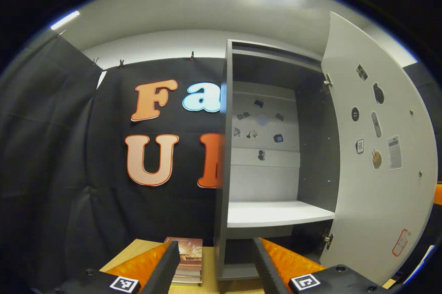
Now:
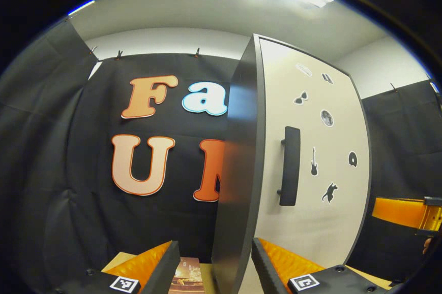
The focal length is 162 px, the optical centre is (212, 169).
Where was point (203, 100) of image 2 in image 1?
[201, 100]
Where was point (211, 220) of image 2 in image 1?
[212, 204]
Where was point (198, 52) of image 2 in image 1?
[192, 55]
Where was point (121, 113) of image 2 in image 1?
[131, 117]
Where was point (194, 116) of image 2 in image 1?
[193, 114]
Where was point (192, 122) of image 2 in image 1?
[192, 119]
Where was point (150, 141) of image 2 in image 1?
[157, 139]
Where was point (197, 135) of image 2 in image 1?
[198, 131]
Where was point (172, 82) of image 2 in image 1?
[172, 86]
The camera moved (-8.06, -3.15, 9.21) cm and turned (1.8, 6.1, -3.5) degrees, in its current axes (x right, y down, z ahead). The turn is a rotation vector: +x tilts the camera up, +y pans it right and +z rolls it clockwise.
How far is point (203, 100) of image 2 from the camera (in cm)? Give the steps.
Match in image 1: (201, 100)
Lens distortion: too large to triangulate
Depth by eye ≈ 75.4 cm
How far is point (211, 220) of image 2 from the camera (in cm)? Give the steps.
Match in image 1: (212, 204)
Lens distortion: too large to triangulate
Depth by eye ≈ 70.2 cm
